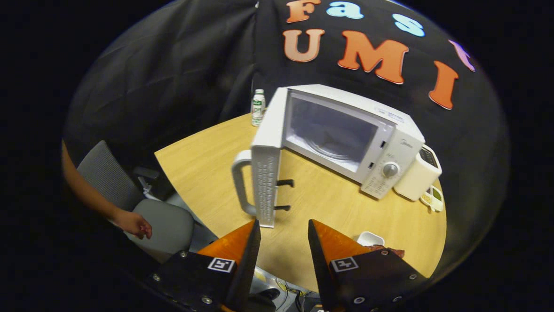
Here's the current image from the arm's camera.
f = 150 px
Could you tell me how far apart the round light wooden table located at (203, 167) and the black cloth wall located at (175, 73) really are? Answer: 28.1 inches.
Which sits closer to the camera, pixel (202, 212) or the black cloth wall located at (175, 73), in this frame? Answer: Pixel (202, 212).
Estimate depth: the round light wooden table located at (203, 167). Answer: 19.2 inches.
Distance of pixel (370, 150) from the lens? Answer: 13.9 inches.
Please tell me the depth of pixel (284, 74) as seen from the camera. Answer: 36.2 inches.
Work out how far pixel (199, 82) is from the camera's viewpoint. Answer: 31.1 inches.
